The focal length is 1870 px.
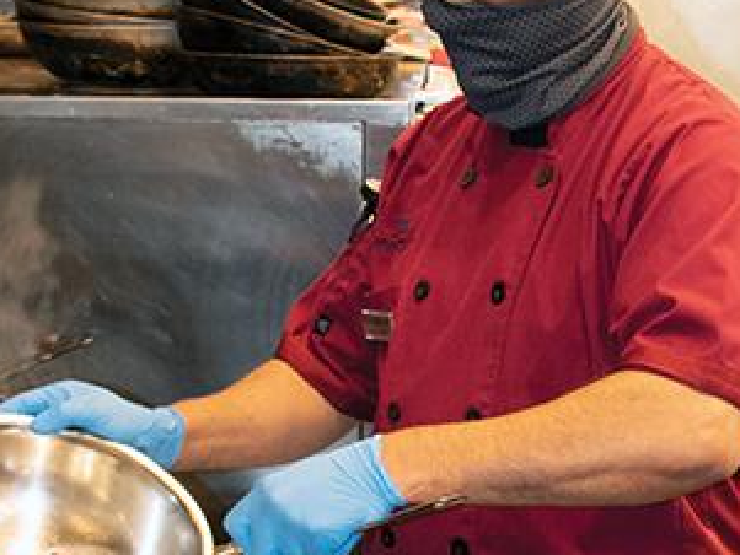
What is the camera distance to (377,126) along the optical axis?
7.26 ft

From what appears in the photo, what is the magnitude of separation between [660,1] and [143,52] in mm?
2174

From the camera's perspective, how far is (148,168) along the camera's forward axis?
223 cm

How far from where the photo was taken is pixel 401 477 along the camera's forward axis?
1.64 m

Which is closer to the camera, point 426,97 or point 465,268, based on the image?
point 465,268

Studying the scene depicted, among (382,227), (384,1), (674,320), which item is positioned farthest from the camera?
(384,1)

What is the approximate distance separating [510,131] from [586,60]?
0.12 m

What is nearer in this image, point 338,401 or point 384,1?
point 338,401

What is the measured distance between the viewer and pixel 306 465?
1.64 metres

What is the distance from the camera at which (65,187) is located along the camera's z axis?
7.37 ft

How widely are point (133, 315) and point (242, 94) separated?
0.97 feet

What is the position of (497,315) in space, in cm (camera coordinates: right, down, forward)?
(13, 4, 189)

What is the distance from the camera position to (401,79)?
2.65m

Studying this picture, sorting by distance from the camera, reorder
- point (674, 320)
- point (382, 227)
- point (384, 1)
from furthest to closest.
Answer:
point (384, 1) → point (382, 227) → point (674, 320)

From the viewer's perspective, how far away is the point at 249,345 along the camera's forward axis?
2.27 metres

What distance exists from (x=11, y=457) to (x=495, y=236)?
0.53 meters

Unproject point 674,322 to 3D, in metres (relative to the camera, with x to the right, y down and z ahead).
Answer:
(0.28, 0.04, 1.68)

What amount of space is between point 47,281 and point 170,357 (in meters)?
0.17

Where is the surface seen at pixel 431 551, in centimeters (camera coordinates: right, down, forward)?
(6, 28, 194)

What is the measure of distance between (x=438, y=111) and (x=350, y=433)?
1.28 ft

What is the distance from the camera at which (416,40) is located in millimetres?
3052

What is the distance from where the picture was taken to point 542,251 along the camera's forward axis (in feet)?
6.16
